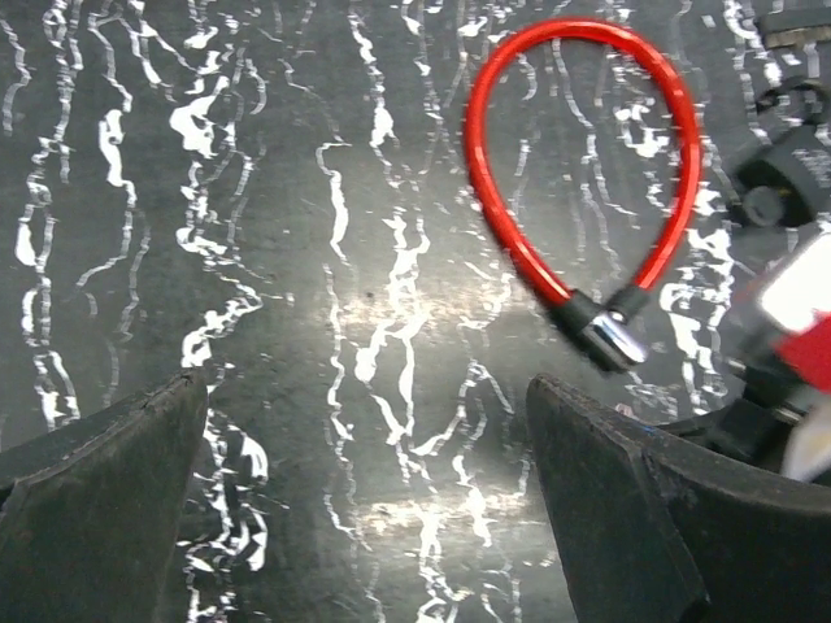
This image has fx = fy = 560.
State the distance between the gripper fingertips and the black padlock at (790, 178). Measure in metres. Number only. 0.375
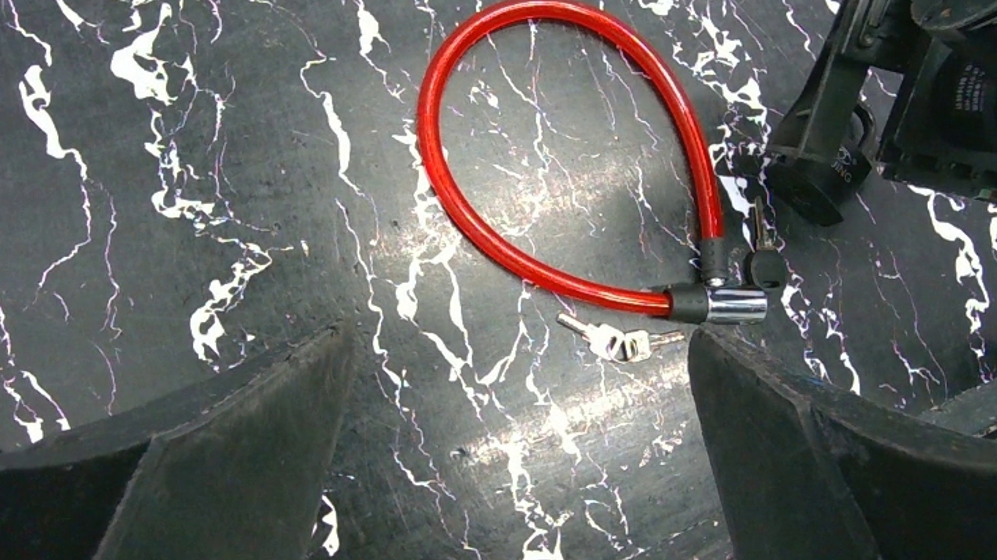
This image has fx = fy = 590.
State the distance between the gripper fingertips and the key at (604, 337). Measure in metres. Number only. 0.208
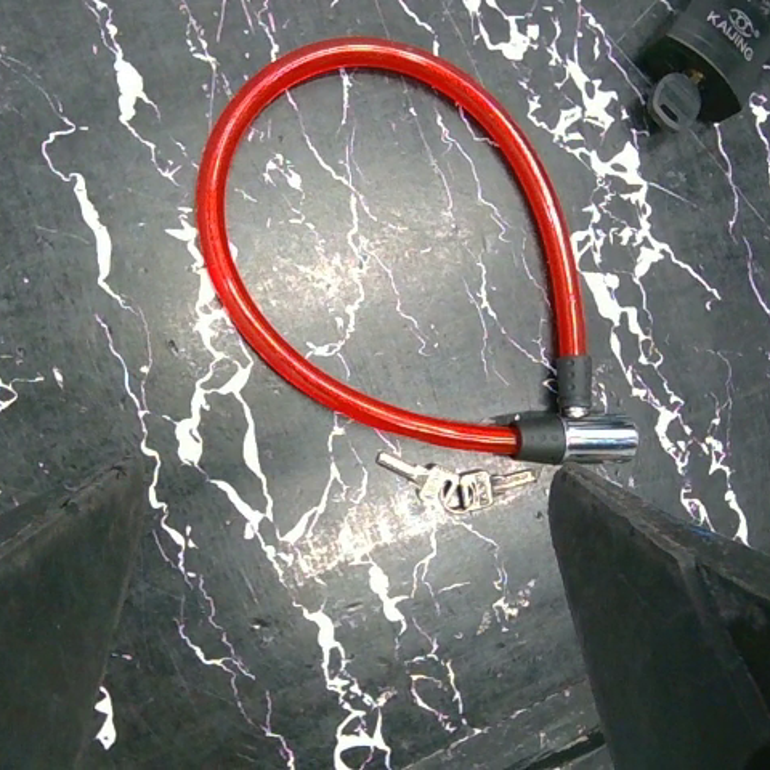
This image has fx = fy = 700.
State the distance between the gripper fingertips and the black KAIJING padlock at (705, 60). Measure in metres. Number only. 0.312
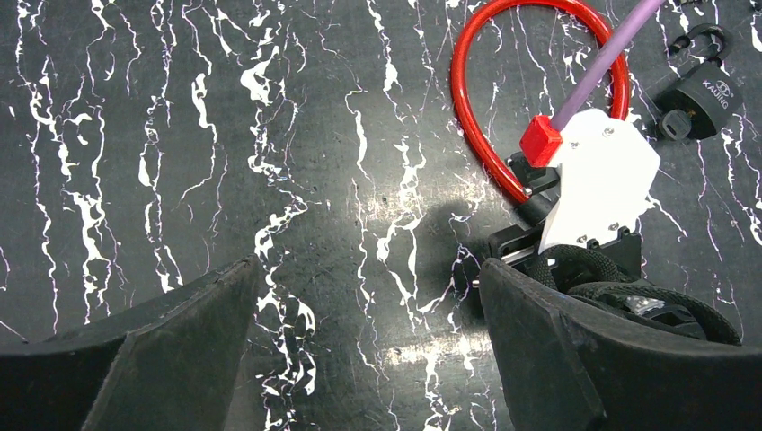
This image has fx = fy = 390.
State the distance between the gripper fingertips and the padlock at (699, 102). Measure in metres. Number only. 0.370
